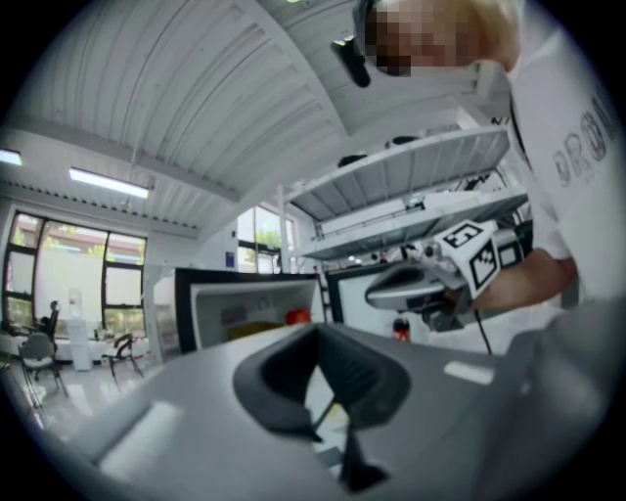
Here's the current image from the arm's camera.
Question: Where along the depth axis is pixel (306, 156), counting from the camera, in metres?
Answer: It's about 1.759 metres away.

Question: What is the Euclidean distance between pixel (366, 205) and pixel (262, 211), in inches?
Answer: ~193.6 inches

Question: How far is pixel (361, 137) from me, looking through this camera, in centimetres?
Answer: I'd estimate 143.4 centimetres.

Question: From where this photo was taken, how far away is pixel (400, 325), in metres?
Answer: Its depth is about 0.439 metres.

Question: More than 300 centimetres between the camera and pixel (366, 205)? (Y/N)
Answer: N.

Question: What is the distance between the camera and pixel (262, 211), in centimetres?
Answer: Looks like 545.2 centimetres.

